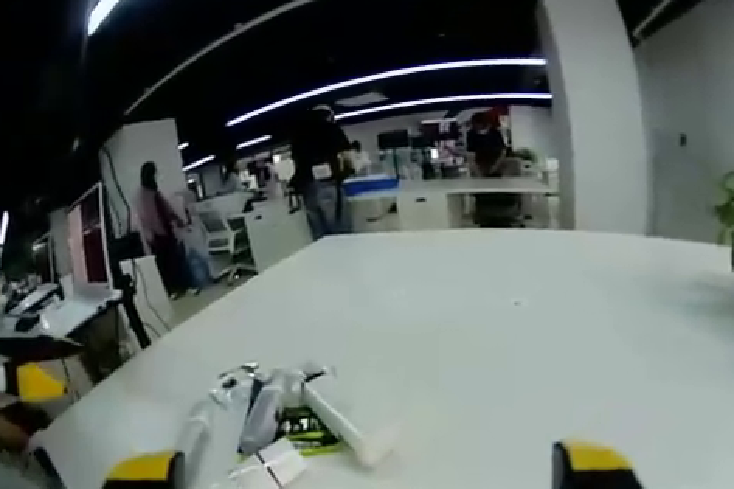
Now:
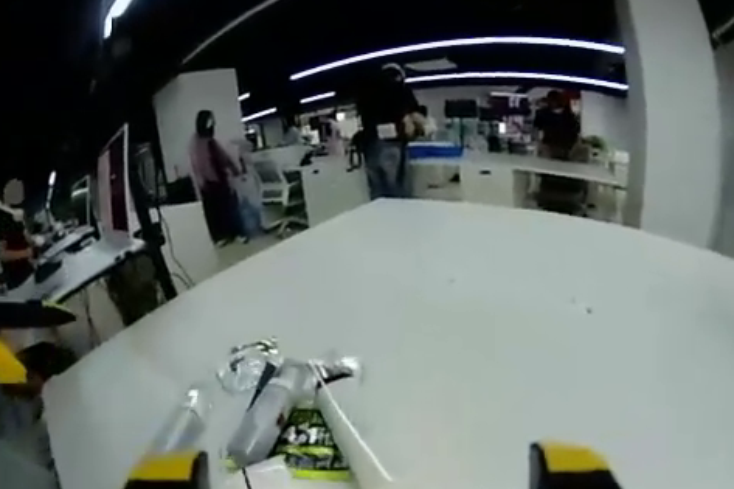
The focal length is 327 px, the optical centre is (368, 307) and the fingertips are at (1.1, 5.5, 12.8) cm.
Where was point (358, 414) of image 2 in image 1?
[340, 403]
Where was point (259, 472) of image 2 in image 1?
[271, 451]
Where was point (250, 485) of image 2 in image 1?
[266, 461]
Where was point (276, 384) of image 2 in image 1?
[269, 389]
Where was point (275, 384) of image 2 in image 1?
[268, 389]
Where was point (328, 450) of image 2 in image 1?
[319, 434]
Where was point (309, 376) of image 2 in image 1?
[295, 382]
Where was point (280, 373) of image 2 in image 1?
[269, 381]
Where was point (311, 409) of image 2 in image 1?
[298, 406]
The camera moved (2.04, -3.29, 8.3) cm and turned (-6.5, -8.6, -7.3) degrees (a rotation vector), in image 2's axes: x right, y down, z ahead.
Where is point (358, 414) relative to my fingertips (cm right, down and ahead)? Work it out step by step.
Match in image 1: (340, 403)
Lens distortion: small
Without the rotation = (340, 403) rotated by (6.5, 8.6, 7.3) degrees = (380, 362)
Shift in y = 362 - 414 = -52 px
Pixels from centre = 362 - 307 = 55 px
Depth = (focal length * move down - pixels from centre * move ahead) / shift = (327 * (-3.29) - 55 * 8.3) / (-52) = (-1075.83 - 456.5) / (-52) = -1532.33 / (-52) = 29.5 cm
Right of the camera: about -0.9 cm
Down from the camera: about 10.1 cm
Offset = (right, down, depth) - fingertips = (-0.9, 10.1, 29.5) - (1.1, 5.5, 12.8) = (-2.0, 4.6, 16.7) cm
Is that point where the fingertips would close? no
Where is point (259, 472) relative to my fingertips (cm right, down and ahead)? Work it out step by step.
Match in image 1: (271, 451)
Lens distortion: too large to triangulate
Depth: about 21.5 cm
Right of the camera: about -8.2 cm
Down from the camera: about 12.6 cm
Offset = (right, down, depth) - fingertips = (-8.2, 12.6, 21.5) - (1.1, 5.5, 12.8) = (-9.3, 7.1, 8.7) cm
Is that point where the fingertips would close? no
